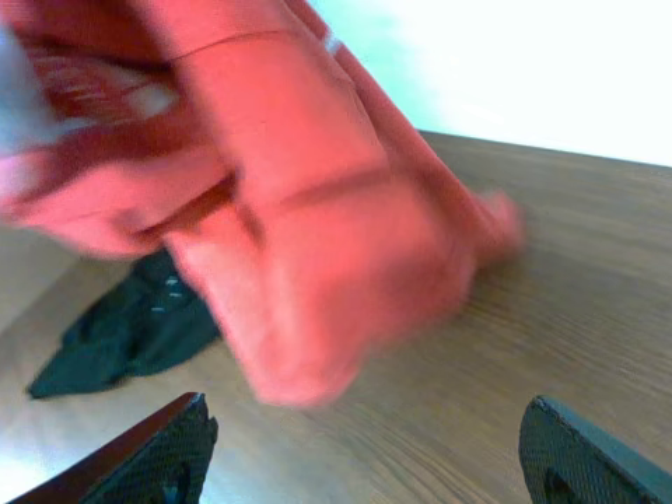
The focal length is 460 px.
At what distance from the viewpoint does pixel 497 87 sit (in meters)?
0.535

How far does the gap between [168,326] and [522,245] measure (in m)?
0.463

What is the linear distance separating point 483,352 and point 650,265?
6.84 inches

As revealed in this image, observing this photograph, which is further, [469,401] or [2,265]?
[2,265]

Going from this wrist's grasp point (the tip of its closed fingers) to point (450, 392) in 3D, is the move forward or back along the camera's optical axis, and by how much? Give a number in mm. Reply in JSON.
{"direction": "forward", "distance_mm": 317}

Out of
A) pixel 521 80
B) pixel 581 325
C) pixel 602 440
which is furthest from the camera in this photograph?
pixel 521 80

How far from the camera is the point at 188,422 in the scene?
0.282ft

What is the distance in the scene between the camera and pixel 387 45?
1.989ft

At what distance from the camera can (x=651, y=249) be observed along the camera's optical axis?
0.409 m

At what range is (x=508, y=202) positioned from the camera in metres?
0.524

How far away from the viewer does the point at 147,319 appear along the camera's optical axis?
651mm

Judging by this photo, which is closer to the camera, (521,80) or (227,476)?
(227,476)

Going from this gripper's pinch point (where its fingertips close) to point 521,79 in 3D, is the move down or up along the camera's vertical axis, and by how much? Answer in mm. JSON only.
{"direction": "up", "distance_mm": 231}

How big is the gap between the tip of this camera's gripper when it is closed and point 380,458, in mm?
344

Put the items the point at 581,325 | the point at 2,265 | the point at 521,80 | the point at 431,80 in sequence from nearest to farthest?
the point at 581,325 < the point at 521,80 < the point at 431,80 < the point at 2,265

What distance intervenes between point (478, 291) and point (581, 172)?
193 mm

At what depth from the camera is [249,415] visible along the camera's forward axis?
49.6cm

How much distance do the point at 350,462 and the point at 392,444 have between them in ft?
0.139

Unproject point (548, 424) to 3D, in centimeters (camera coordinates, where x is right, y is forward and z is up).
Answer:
(3.9, 8.1, -3.2)

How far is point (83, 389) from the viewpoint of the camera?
640 mm

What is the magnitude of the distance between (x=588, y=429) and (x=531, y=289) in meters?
0.398

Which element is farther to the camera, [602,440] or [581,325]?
[581,325]

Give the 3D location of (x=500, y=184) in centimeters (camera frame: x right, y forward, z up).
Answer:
(20.4, 54.9, 8.4)

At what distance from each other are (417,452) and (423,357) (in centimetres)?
9.1

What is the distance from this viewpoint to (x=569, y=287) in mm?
424

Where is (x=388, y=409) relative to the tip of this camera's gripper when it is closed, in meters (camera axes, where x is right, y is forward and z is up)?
(0.044, 0.334, -0.115)

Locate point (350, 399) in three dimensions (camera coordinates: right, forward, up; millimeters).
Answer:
(16, 454, -148)
